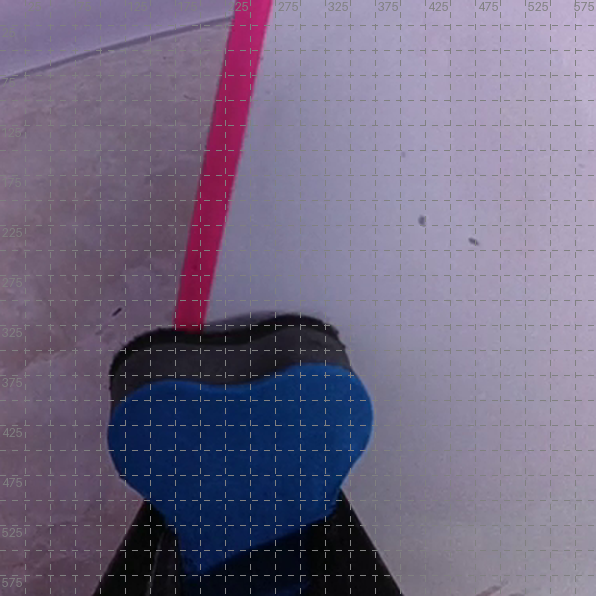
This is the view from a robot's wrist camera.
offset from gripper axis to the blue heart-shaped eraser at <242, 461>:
Left: 0 millimetres, up: 23 millimetres.
